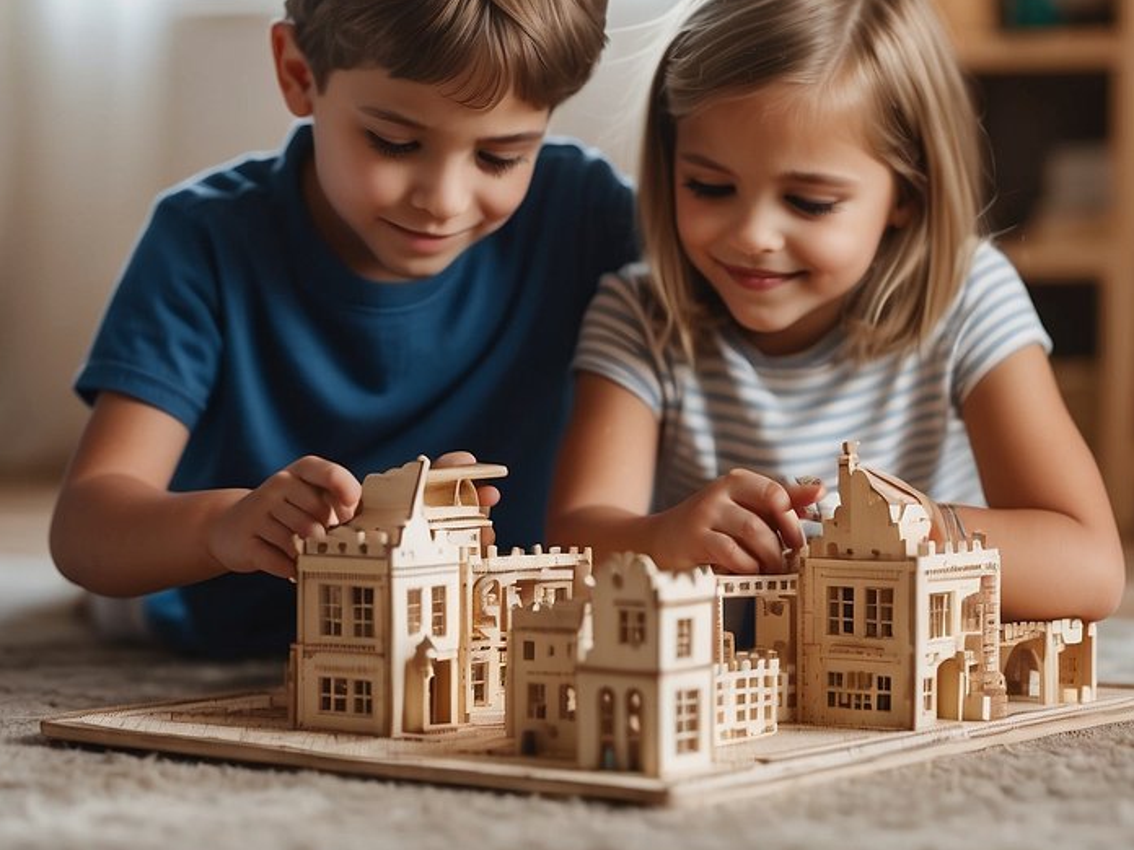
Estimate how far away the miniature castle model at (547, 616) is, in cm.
99.9
